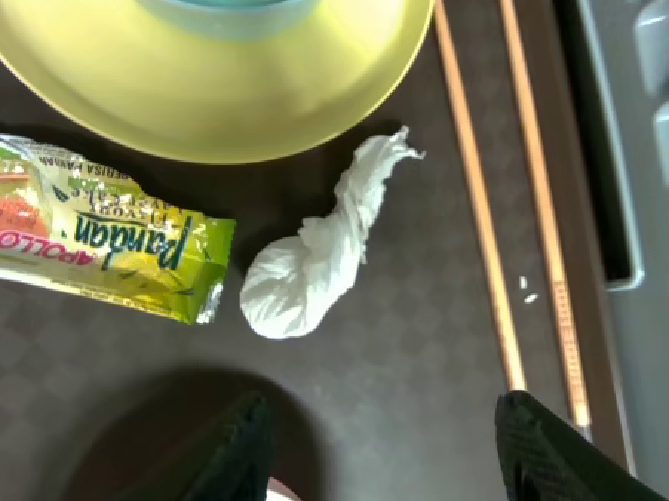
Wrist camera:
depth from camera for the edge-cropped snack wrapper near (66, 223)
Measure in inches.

The camera is 7.6 in from the edge-cropped snack wrapper near (66, 223).

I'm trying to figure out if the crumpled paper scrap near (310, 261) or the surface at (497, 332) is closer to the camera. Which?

The crumpled paper scrap near (310, 261), it seems.

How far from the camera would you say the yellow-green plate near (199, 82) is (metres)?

Its depth is about 0.207 m.

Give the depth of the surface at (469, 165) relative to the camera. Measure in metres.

The camera is 0.225 m from the surface at (469, 165).

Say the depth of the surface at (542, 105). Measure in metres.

Around 0.228 m.

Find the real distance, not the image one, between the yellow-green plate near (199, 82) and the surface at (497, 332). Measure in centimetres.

About 17.5 cm.

